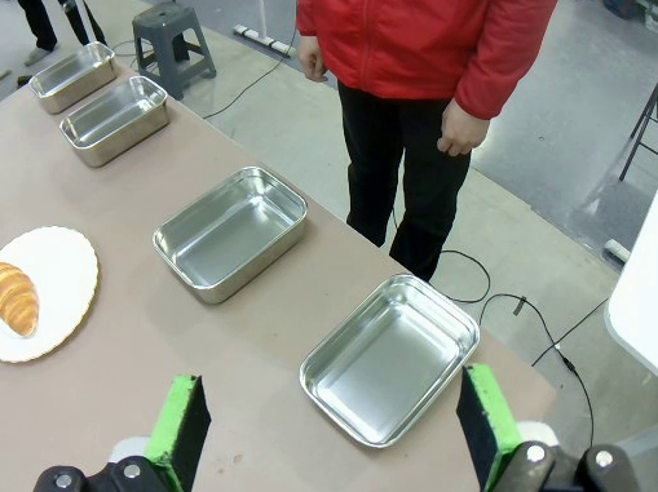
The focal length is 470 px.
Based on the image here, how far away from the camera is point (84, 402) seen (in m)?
0.490

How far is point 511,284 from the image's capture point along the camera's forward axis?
5.300 ft

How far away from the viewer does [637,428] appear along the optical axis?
1.266 meters

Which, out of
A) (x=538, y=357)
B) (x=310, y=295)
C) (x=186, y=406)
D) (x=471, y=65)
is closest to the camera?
(x=186, y=406)

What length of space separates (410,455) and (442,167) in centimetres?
70.3

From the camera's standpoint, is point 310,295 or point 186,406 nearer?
point 186,406

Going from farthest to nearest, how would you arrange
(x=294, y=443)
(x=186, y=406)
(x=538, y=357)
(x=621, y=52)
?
(x=621, y=52)
(x=538, y=357)
(x=294, y=443)
(x=186, y=406)

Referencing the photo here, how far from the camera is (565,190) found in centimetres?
188.7

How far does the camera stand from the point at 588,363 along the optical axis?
1.422 metres

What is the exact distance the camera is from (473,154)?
200.8 cm

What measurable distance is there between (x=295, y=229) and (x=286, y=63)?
6.937 feet

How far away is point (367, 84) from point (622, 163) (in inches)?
71.70

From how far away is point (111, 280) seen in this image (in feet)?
1.944

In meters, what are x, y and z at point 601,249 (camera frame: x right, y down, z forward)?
(1.126, 0.012, 1.702)

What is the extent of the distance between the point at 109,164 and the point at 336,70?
47.1cm

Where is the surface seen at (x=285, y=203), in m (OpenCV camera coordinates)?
(-0.059, -0.057, 0.621)

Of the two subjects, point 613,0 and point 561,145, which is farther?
point 613,0

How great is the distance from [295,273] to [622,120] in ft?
8.059

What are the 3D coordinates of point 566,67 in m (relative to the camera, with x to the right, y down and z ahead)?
(1.477, -1.100, 2.485)

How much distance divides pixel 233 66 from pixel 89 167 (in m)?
1.933

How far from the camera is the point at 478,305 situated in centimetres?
156.6

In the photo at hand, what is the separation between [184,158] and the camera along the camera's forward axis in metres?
0.726
